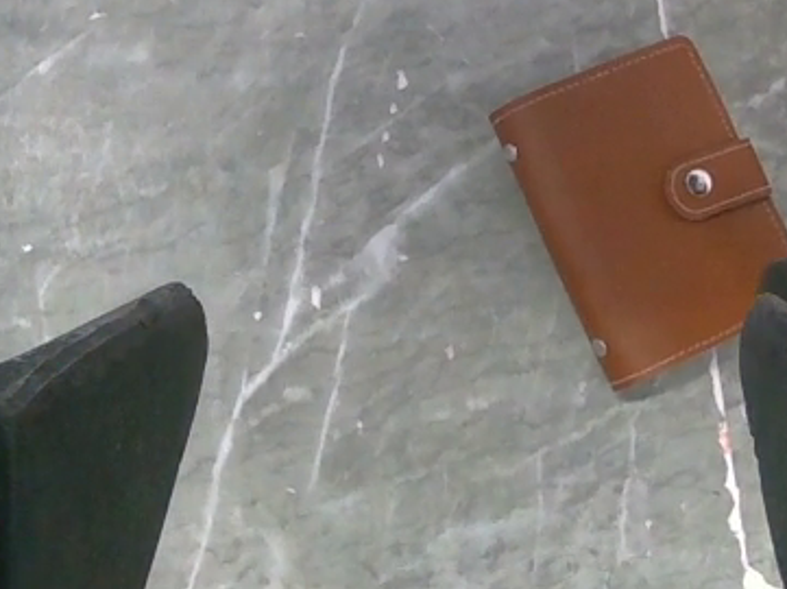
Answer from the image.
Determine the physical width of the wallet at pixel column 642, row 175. 8.0 cm
